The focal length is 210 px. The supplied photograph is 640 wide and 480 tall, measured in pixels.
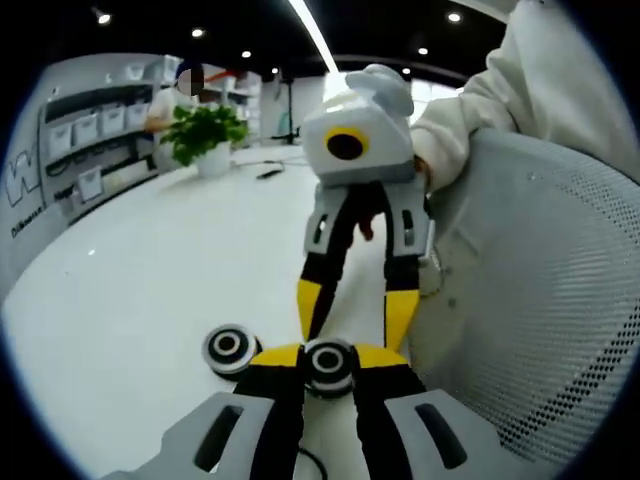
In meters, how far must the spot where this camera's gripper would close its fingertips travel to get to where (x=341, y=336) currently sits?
0.047

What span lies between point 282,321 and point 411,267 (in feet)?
0.372

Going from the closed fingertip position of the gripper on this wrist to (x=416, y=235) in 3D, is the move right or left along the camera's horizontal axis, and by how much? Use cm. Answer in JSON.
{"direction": "right", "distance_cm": 5.7}

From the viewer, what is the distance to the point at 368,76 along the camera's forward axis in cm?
10.6

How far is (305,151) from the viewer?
0.449ft

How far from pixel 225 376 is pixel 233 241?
0.671ft

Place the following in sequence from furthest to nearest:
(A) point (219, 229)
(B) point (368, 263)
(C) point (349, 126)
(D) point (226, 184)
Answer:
1. (D) point (226, 184)
2. (A) point (219, 229)
3. (B) point (368, 263)
4. (C) point (349, 126)

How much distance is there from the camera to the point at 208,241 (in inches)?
11.20

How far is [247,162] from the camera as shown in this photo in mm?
915

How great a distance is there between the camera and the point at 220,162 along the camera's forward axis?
689 mm

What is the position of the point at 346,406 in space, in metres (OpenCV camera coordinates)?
(0.014, 0.104, 0.109)

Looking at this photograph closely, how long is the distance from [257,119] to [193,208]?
13.701 ft

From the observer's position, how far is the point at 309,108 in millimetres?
3900

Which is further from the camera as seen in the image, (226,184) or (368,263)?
(226,184)

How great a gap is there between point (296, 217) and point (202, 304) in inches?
8.51

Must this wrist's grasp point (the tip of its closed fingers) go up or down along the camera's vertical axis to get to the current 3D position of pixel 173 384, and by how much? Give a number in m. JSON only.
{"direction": "down", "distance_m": 0.046}

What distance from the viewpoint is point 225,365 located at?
0.113 metres

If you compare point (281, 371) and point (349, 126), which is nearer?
point (281, 371)

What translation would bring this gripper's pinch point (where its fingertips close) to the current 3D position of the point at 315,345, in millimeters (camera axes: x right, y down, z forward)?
(-10, 9, 18)

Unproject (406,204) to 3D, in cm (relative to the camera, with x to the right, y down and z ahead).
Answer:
(5.7, -2.9, 14.0)

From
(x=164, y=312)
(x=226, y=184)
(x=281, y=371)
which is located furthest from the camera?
(x=226, y=184)

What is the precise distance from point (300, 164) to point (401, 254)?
78.3cm

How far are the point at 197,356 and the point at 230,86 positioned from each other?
374.8 centimetres

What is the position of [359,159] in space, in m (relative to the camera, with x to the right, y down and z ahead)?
(0.023, -0.057, 0.132)

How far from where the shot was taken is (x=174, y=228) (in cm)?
32.4

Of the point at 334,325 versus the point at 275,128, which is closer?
the point at 334,325

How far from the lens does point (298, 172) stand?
2.204ft
